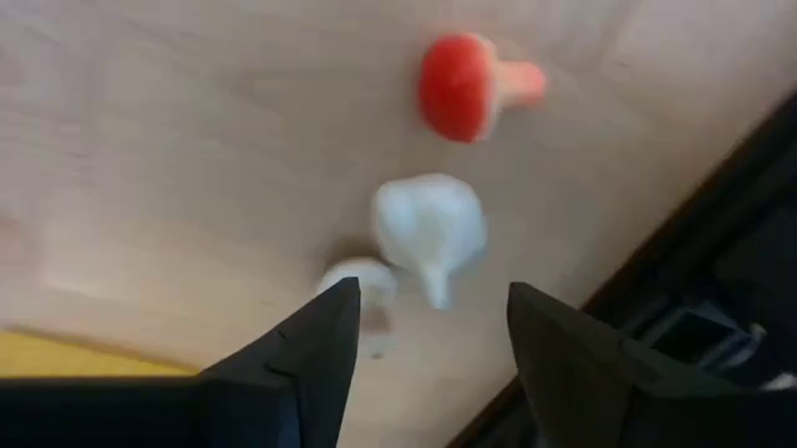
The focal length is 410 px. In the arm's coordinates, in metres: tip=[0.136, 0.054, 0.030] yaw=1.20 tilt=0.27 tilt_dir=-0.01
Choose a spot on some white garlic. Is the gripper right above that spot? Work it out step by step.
White garlic: pixel (429, 230)
Spot straight below the gripper: (433, 266)
Offset right in the picture ≈ -0.001 m
Offset up in the picture ≈ 0.009 m
Picture right, in the arm's axes = (cos(yaw), sin(yaw)) = (cos(1.20), sin(1.20)) = (0.362, 0.932)
Picture up, in the arm's axes = (-sin(yaw), cos(yaw)) = (-0.932, 0.362)
Move = offset right × picture right + offset up × picture up = -0.001 × (0.362, 0.932) + 0.009 × (-0.932, 0.362) = (-0.009, 0.002) m
Goal = tip + move = (0.136, 0.054) + (-0.009, 0.002) = (0.127, 0.056) m
Distance to move = √((-0.009)² + 0.002²) = 0.009 m
Lined up (within 0.02 m)? 0.009 < 0.02, so yes
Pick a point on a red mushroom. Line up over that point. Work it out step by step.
Red mushroom: pixel (467, 85)
Spot straight below the gripper: (433, 266)
Offset right in the picture ≈ 0.007 m
Offset up in the picture ≈ 0.050 m
Picture right, in the arm's axes = (cos(yaw), sin(yaw)) = (cos(1.20), sin(1.20)) = (0.362, 0.932)
Picture up, in the arm's axes = (-sin(yaw), cos(yaw)) = (-0.932, 0.362)
Move = offset right × picture right + offset up × picture up = 0.007 × (0.362, 0.932) + 0.050 × (-0.932, 0.362) = (-0.044, 0.025) m
Goal = tip + move = (0.136, 0.054) + (-0.044, 0.025) = (0.092, 0.079) m
Distance to move = √((-0.044)² + 0.025²) = 0.051 m
Already lined up (within 0.02 m)? 0.051 ≥ 0.02, so no
